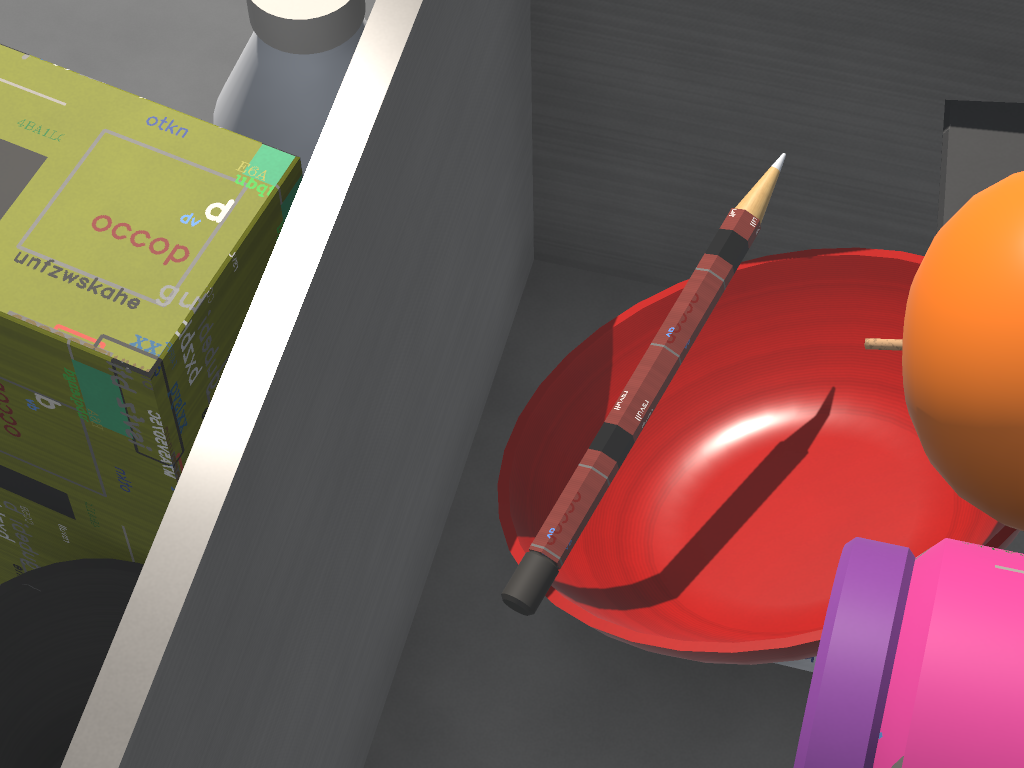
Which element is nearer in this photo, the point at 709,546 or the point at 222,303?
the point at 222,303

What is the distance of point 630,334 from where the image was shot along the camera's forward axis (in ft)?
2.107

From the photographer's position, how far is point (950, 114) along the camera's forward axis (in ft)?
2.018

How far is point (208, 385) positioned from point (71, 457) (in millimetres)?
47

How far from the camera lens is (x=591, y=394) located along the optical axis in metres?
0.636

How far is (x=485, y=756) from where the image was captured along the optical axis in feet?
2.222

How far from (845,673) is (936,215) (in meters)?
0.270

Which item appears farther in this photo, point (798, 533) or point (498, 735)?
point (498, 735)

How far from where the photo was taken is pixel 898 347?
0.537m

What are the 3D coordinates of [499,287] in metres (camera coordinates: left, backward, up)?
(0.004, -0.723, 0.029)

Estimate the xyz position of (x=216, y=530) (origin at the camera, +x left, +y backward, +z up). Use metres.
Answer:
(0.058, -0.471, -0.029)

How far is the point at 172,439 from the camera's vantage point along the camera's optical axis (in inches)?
22.48

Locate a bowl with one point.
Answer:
[740,462]

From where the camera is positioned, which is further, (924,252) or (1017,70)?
(924,252)

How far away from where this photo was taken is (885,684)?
18.08 inches

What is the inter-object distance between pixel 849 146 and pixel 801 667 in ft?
0.491

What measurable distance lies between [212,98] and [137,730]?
83.8 cm

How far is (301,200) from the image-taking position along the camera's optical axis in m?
0.514
